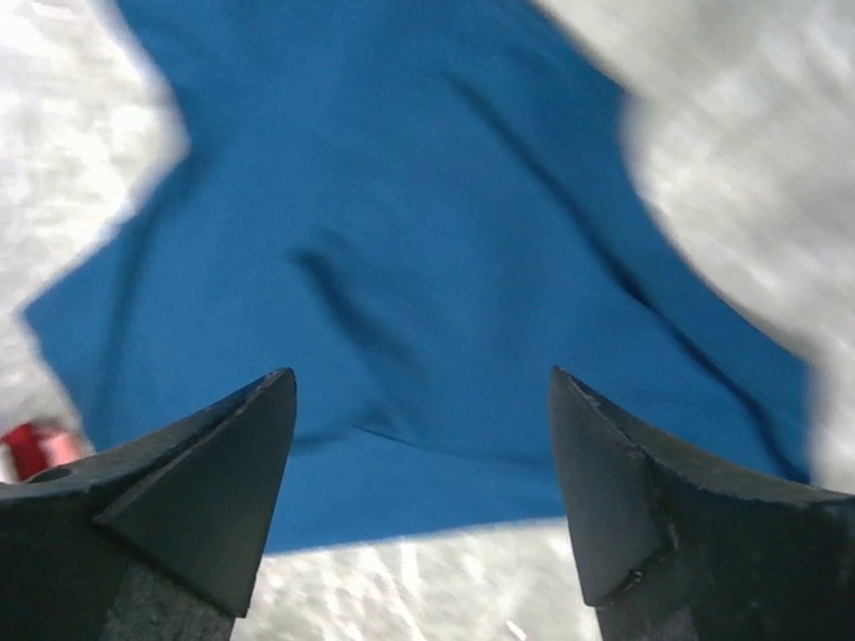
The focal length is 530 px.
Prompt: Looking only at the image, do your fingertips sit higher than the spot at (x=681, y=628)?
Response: yep

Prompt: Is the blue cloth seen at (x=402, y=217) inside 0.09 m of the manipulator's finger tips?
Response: nope

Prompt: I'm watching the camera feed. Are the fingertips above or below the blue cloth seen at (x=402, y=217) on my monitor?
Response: below

